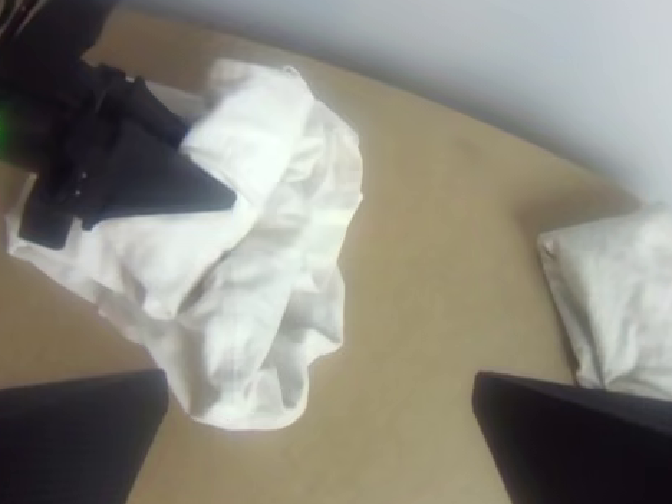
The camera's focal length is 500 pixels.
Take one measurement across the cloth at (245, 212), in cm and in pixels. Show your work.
Physical size: about 20.9 cm
Edges: (132, 339), (334, 114)
Apparent size = sqrt((334 - 132)^2 + (339 - 114)^2) = 302 px
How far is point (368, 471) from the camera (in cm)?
29.9
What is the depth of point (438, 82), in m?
0.564
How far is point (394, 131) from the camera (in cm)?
42.7
